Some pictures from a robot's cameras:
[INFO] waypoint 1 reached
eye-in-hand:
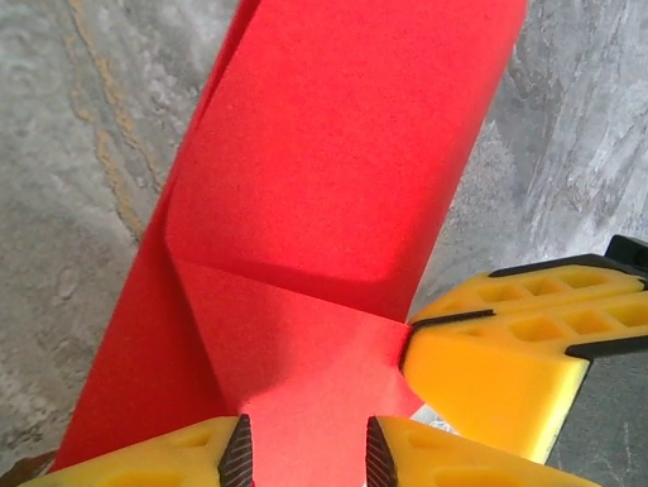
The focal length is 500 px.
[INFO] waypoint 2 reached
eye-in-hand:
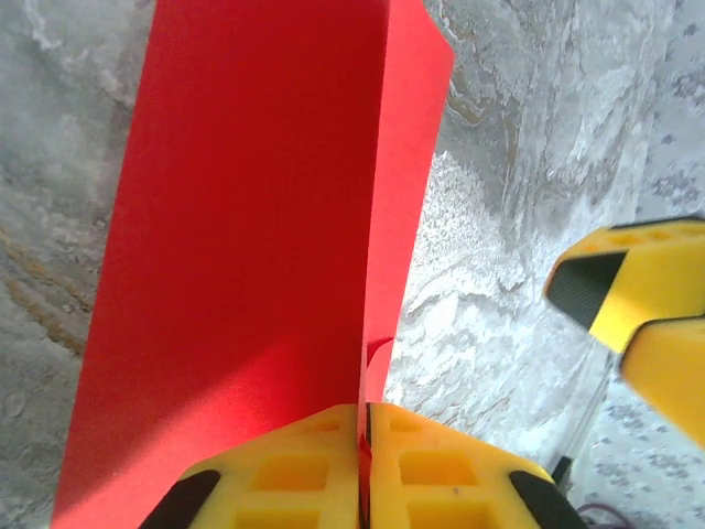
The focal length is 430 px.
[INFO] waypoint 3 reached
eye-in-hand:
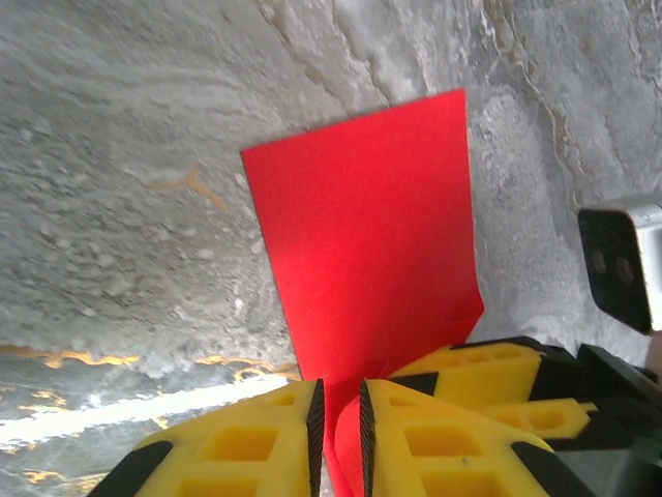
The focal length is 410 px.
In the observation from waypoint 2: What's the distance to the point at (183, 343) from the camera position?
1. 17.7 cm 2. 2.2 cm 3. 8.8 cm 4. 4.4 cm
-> 3.
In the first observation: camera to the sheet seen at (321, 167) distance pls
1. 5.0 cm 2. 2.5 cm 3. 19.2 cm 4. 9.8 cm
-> 4.
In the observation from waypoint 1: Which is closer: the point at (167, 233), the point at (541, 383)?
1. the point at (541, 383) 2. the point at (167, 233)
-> 2.
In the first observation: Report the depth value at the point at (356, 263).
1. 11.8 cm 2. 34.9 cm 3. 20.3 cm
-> 1.
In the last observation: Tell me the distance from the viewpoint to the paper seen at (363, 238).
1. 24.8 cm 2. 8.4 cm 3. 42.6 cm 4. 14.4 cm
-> 4.
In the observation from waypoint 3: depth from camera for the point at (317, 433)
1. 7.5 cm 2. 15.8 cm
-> 1.
